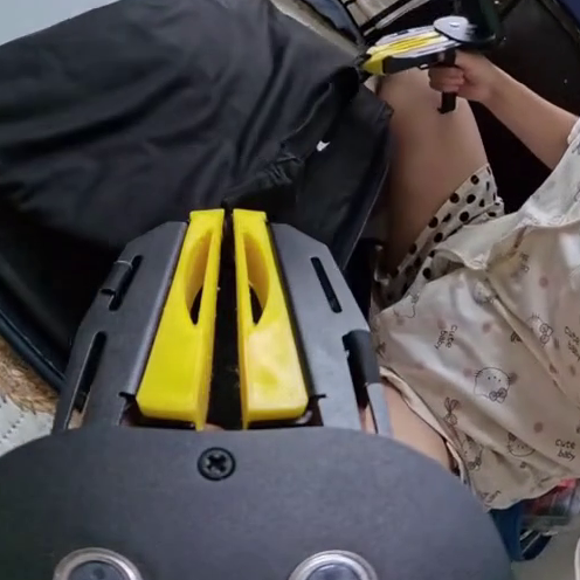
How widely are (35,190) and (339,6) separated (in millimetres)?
775

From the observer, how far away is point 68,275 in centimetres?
22.9

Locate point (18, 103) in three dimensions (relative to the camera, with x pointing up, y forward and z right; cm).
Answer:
(16.1, 19.8, -24.9)

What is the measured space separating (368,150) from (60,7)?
20.65 inches

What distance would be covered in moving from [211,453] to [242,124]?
35.6cm

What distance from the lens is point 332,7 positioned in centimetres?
59.9

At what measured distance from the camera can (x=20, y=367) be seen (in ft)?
0.670

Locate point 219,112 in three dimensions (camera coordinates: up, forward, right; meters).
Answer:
(0.195, 0.323, -0.075)

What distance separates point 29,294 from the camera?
0.687 feet

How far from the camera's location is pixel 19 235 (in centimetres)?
20.7

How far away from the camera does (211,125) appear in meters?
0.315

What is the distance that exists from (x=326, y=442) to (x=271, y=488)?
1.3 cm

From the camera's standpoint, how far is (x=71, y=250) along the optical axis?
23.0cm

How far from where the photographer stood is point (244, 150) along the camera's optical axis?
32.7 cm

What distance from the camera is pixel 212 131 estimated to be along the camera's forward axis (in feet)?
1.031

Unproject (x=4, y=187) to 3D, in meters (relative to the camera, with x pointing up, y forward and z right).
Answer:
(0.073, 0.194, -0.235)

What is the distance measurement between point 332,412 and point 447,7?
41.83 inches
